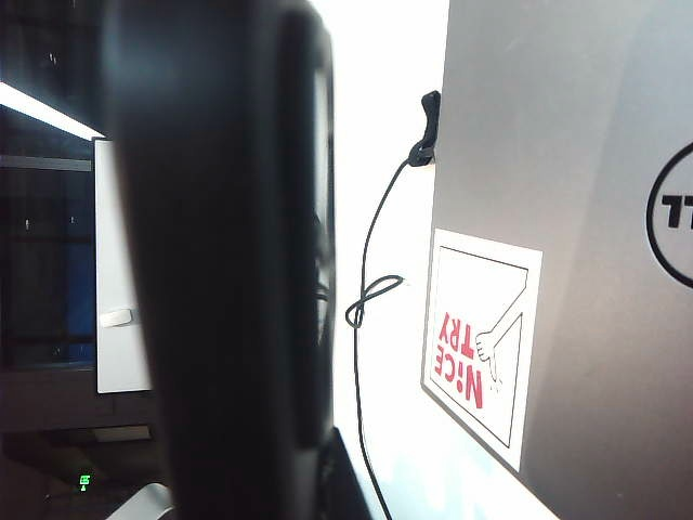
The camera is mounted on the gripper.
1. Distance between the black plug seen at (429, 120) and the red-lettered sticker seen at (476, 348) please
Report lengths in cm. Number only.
16.0
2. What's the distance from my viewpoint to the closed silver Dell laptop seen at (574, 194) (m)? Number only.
0.173
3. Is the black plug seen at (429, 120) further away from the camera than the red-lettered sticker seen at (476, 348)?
yes
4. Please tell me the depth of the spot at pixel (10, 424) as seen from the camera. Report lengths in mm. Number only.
2693
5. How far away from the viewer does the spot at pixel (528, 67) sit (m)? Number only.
0.197
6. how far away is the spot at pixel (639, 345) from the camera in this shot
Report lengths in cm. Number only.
14.7
